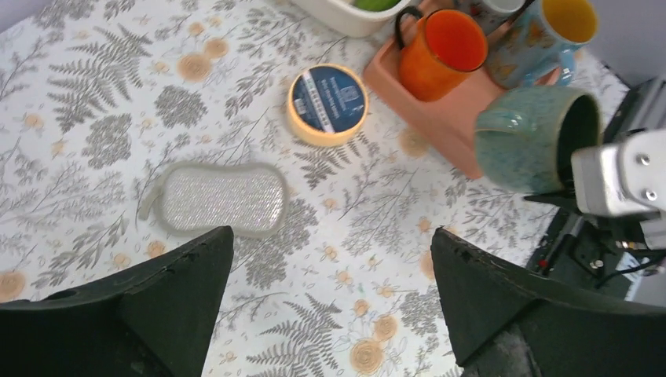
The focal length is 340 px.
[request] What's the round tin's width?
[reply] Around 0.106 m, I'd say.
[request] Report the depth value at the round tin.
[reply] The round tin sits about 0.427 m away.
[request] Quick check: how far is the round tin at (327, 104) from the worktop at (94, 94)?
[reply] I get 0.286 m.
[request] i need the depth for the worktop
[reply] Close to 0.409 m.
